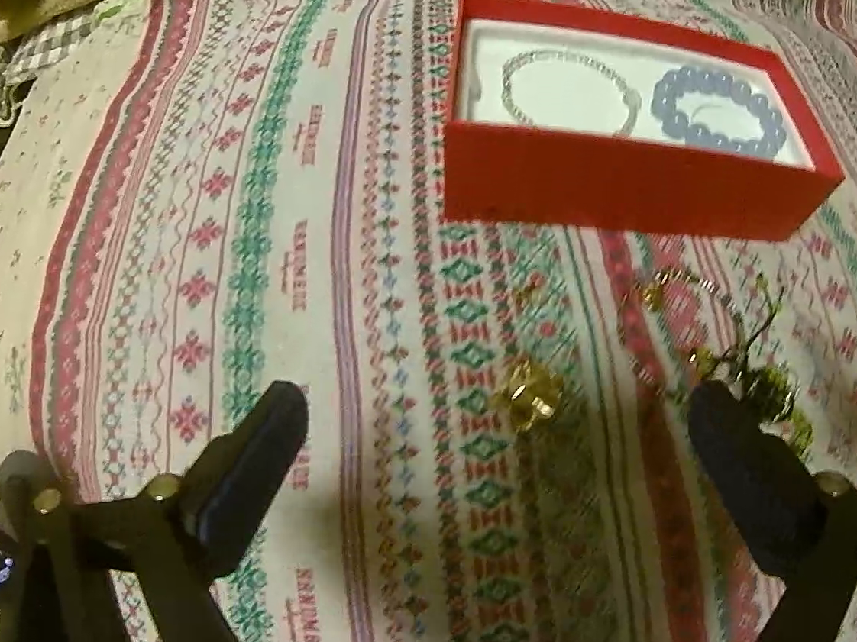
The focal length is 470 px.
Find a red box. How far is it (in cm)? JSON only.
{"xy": [515, 173], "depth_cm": 17.6}
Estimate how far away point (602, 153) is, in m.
0.166
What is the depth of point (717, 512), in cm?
15.1
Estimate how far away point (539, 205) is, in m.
0.195
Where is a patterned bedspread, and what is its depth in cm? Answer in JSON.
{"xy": [210, 211], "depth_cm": 19.5}
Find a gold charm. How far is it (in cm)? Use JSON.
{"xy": [533, 390], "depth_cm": 17.2}
